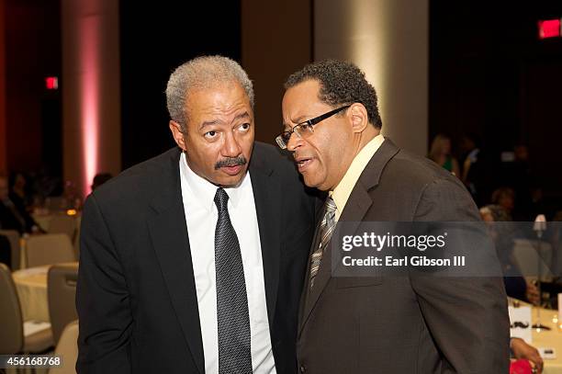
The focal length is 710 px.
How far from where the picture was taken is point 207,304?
1869 millimetres

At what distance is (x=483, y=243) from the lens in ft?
4.94

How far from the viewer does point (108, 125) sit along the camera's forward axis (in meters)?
10.2

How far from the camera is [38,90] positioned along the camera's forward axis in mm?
15414

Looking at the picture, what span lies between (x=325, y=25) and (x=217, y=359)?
5150 millimetres

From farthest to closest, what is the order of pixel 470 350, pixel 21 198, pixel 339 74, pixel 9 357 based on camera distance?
pixel 21 198 > pixel 9 357 > pixel 339 74 > pixel 470 350

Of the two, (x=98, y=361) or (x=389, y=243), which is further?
(x=98, y=361)

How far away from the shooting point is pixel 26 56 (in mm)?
15266

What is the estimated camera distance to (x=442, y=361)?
1.55 m

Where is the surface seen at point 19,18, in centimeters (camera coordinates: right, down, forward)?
(-558, -359, 1507)

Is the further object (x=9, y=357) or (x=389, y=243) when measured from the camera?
(x=9, y=357)

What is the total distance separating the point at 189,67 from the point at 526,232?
3214mm

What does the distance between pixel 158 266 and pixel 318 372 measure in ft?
1.64

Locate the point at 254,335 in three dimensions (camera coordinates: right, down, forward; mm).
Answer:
(-71, 402, 1908)

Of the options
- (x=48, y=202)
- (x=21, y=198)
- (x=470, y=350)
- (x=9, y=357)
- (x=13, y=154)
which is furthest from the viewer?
(x=13, y=154)

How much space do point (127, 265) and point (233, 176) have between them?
1.17 ft

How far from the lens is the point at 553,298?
3586 mm

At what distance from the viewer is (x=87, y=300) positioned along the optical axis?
184cm

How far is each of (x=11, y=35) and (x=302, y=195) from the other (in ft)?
47.8

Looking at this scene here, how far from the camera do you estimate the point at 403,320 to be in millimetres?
1531

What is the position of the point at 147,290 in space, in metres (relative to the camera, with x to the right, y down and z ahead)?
(-0.34, 0.27, 1.82)

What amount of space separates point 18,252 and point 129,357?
5231 mm

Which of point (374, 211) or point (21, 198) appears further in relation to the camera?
point (21, 198)
